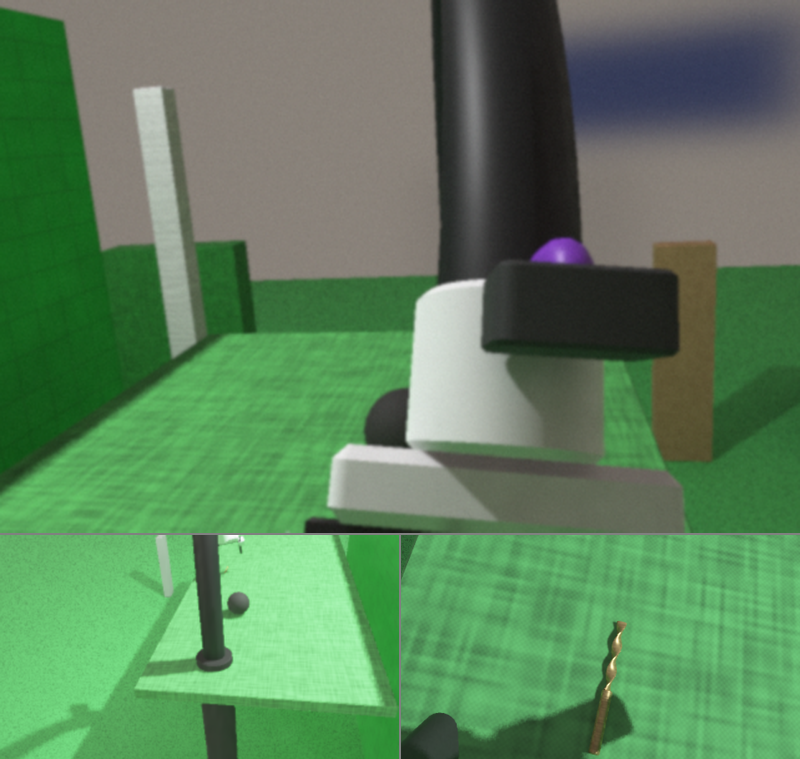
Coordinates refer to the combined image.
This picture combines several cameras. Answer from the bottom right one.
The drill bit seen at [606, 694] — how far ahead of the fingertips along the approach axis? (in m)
0.065 metres.

